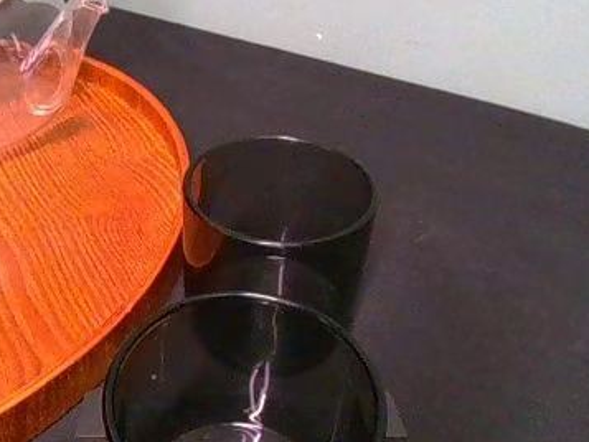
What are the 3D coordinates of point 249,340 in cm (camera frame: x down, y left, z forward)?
(3.4, 1.3, 18.6)

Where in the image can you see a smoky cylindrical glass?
(245, 393)

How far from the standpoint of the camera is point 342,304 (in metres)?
0.238

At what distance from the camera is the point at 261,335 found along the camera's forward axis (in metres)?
0.186

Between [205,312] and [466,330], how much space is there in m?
0.122

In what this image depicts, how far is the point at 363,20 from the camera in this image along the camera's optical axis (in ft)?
1.452

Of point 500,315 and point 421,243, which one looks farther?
point 421,243

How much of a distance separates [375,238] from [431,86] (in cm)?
18.0

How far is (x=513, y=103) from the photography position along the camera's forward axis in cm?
42.8

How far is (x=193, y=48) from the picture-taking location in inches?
18.43

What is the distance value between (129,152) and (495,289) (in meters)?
0.193

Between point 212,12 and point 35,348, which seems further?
point 212,12

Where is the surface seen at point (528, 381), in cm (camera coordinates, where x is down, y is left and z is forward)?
(5.8, -8.3, 24.4)

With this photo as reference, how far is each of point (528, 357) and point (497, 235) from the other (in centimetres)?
7.6

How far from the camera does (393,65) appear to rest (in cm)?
45.1

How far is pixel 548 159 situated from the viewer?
1.226 feet

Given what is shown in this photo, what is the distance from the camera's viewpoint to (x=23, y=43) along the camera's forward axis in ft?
0.974

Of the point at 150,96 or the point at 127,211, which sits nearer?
the point at 127,211
